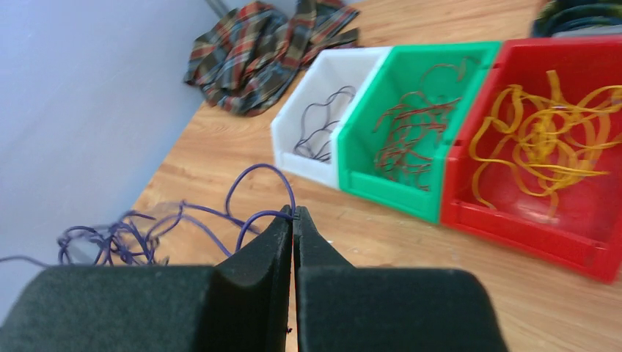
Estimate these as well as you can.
[request] Distance between the point at <120, 16> and the point at <161, 117> please
In centimeters, please. Digits only.
[reply] 22.7
[request] what is distance of the point at <325, 70> to the camera
In centimeters, please. Digits only.
[reply] 46.2
[request] dist the point at <490, 215> to the point at <325, 70>? In centimeters, please. Digits only.
[reply] 30.5
[request] Please estimate how far the point at <490, 290> lies from the point at <260, 81>. In centimeters, please. Digits only.
[reply] 51.7
[request] The point at <490, 290> and the point at <120, 16>: which one is nearer to the camera?
[reply] point at <490, 290>
[request] What's the difference between how far the point at <161, 117> is and how far the point at <260, 81> is from the camera? In centimeters, please. Digits only.
[reply] 14.4
